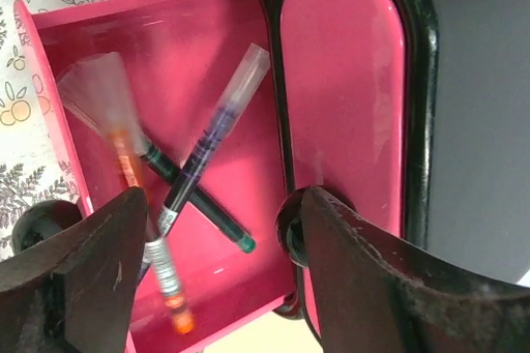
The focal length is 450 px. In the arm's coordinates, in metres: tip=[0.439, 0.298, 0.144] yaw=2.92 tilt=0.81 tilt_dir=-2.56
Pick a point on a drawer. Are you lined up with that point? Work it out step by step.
Drawer: at (197, 21)
Where the gripper would land if it went straight down: (144, 146)
Offset right in the image ≈ 0.028 m
Offset up in the image ≈ 0.051 m
Image right, in the arm's axes = (cos(yaw), sin(yaw)) = (cos(2.92), sin(2.92)) = (-0.976, 0.220)
Image up, in the arm's axes = (-sin(yaw), cos(yaw)) = (-0.220, -0.976)
Move = offset right × image right + offset up × image up = 0.028 × (-0.976, 0.220) + 0.051 × (-0.220, -0.976) = (-0.039, -0.044) m
New position = tip + move = (0.439, 0.298) + (-0.039, -0.044) = (0.400, 0.254) m
Distance to move = √((-0.039)² + (-0.044)²) = 0.059 m
Lined up (within 0.02 m)? 0.059 ≥ 0.02, so no
